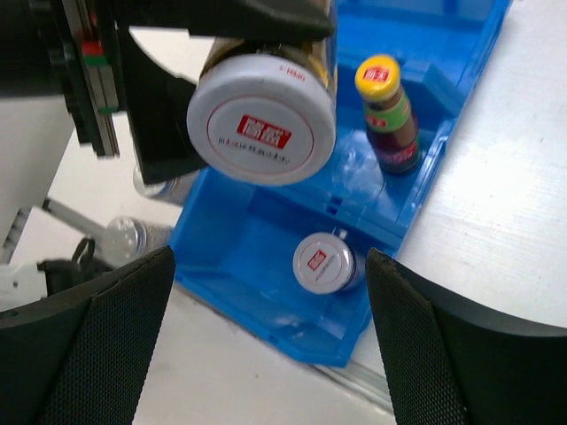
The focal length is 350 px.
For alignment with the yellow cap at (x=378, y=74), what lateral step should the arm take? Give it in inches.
3.0 in to the right.

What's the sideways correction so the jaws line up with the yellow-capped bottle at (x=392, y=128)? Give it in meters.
0.104 m to the right.

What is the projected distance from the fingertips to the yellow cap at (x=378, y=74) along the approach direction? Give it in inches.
~6.6 in.

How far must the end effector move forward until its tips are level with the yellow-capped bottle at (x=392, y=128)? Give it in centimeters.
~17.9 cm.

